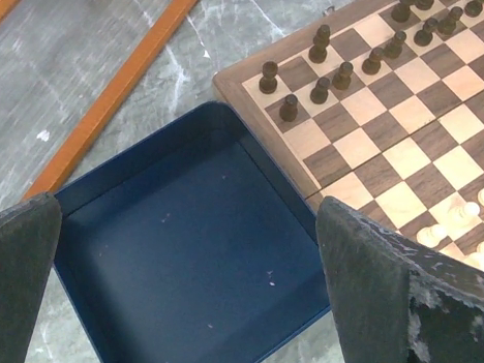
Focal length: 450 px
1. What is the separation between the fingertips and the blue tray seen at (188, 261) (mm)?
About 240 mm from the blue tray seen at (188, 261).
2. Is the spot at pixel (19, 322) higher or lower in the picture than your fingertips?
The spot at pixel (19, 322) is lower in the picture.
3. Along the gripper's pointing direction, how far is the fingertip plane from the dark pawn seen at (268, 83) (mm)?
Estimated 219 mm.
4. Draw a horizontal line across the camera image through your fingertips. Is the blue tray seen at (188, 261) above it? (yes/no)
No.
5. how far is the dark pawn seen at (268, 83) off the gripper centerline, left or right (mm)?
I'd say 61 mm to the right.
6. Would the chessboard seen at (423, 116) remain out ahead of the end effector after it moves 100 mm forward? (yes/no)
yes
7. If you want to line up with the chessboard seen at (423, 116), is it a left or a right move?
Hmm, right.
